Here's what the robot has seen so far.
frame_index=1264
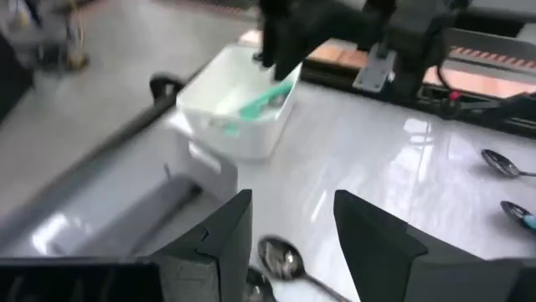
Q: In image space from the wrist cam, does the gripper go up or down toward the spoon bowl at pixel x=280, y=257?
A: down
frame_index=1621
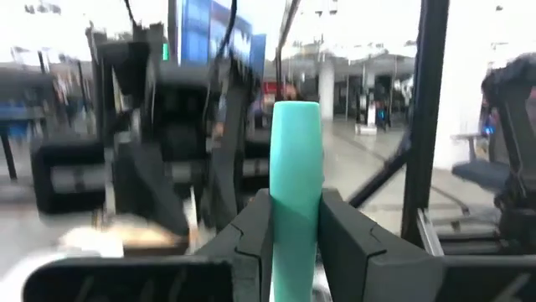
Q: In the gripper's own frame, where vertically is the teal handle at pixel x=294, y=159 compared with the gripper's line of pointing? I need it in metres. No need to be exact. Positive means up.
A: 0.02
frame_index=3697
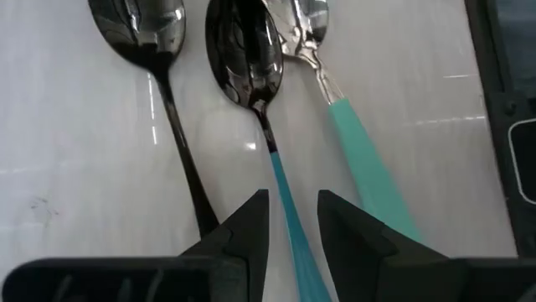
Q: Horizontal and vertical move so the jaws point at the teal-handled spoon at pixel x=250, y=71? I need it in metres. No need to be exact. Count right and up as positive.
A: [-0.02, 0.05]
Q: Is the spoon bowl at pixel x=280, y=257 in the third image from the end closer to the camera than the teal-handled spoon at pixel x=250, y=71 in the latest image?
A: no
